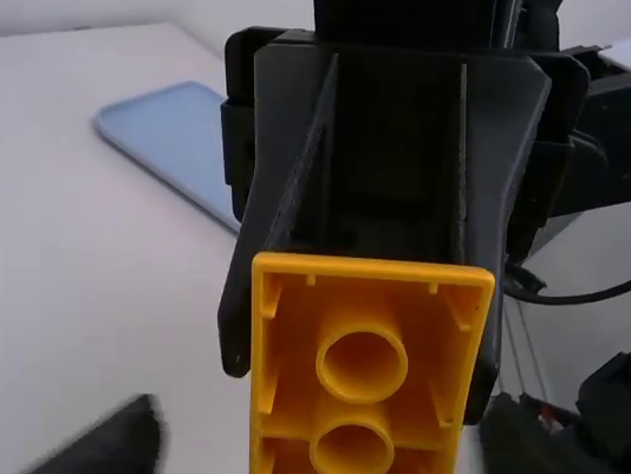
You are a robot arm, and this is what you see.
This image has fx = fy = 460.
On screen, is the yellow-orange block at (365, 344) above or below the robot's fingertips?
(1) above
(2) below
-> 1
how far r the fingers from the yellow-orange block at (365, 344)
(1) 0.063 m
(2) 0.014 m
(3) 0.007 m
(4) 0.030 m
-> 4
